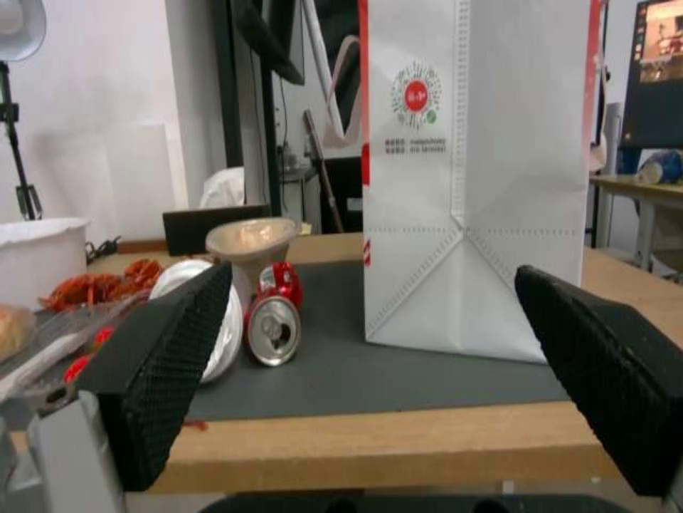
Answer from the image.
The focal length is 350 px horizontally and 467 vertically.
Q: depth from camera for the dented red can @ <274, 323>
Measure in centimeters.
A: 34.1 centimeters
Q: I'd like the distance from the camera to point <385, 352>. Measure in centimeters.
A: 36.2 centimeters
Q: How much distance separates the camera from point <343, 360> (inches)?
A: 14.0 inches
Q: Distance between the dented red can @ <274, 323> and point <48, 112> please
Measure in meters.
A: 0.887 meters
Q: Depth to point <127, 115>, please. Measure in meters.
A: 0.837 meters
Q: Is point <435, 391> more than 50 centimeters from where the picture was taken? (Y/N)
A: N
